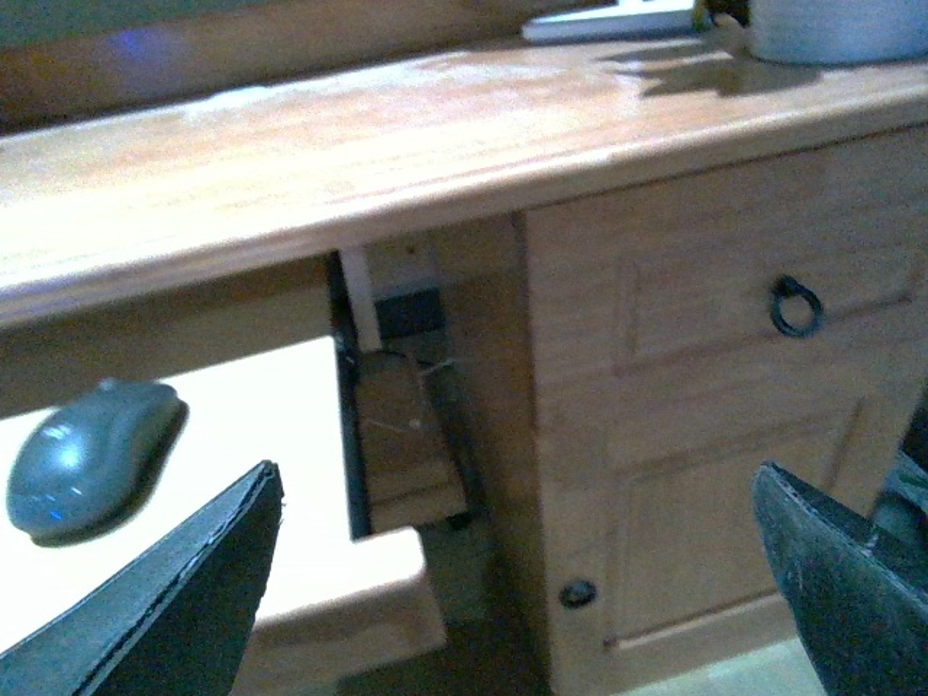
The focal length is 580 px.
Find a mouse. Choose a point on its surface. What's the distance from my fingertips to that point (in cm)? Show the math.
Where the fingertips would meet: at (509, 484), depth ≈ 10.0 cm
Mouse: at (94, 457), depth ≈ 24.0 cm
Ahead = object depth − fingertip depth = 24.0 − 10.0 = 14.0 cm
Right of the fingertips ≈ -16.3 cm
Down from the fingertips ≈ 2.1 cm
Straight-line distance = √(ahead² + right² + down²) = √(14.0² + (-16.3)² + 2.1²) = 21.6 cm
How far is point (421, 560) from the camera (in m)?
0.190
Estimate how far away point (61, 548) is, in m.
0.234
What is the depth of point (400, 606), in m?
0.190
